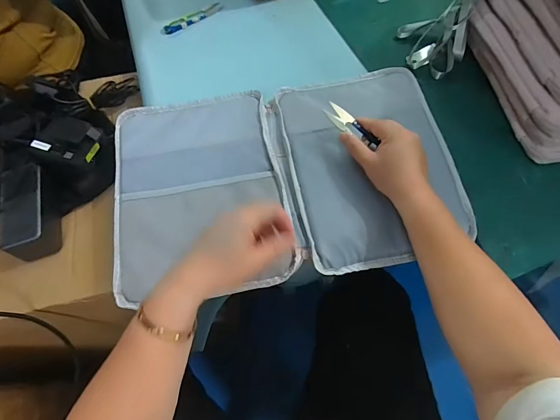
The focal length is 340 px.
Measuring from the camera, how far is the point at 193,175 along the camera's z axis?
46.8cm

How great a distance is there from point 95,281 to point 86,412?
0.21m

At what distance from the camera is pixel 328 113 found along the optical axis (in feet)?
1.62

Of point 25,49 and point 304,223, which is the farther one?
point 25,49

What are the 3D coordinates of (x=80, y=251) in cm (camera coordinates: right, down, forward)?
(-27.7, 5.8, 48.7)

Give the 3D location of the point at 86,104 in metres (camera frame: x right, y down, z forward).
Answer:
(-0.315, -0.172, 0.568)

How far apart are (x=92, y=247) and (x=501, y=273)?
50.7cm

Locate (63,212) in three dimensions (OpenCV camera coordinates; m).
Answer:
(-0.312, 0.003, 0.506)

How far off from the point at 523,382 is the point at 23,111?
2.381 ft

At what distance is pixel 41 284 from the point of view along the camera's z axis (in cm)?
45.7

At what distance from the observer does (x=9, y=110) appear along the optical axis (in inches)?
21.63

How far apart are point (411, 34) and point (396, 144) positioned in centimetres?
29.6

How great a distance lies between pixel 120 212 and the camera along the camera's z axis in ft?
1.47

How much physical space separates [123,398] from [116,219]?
0.742 feet

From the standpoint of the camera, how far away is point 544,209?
47.6cm

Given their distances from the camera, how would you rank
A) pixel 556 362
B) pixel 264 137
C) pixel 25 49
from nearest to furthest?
pixel 556 362 < pixel 264 137 < pixel 25 49

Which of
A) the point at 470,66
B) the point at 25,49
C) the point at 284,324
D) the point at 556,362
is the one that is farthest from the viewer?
the point at 284,324

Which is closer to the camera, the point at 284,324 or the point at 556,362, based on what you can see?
the point at 556,362

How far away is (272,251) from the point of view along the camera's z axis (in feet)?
1.15

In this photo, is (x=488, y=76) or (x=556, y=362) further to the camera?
(x=488, y=76)

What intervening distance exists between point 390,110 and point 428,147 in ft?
0.26

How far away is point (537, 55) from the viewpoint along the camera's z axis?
0.44 m

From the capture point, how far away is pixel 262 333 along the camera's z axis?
3.502 ft
